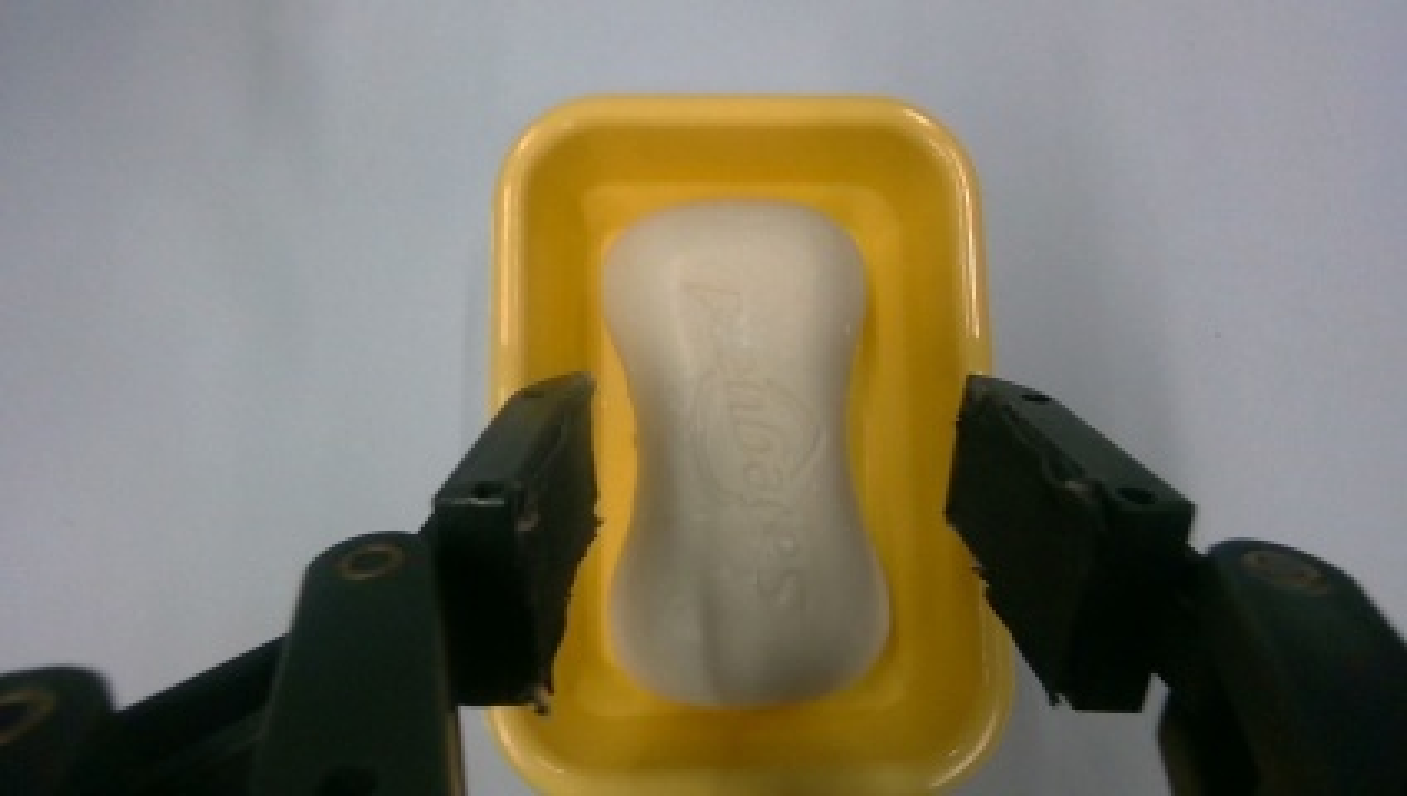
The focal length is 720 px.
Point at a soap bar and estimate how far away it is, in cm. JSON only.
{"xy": [741, 456], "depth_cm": 12.2}
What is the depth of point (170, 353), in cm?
16.3
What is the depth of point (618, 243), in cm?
13.5
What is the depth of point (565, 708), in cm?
12.9
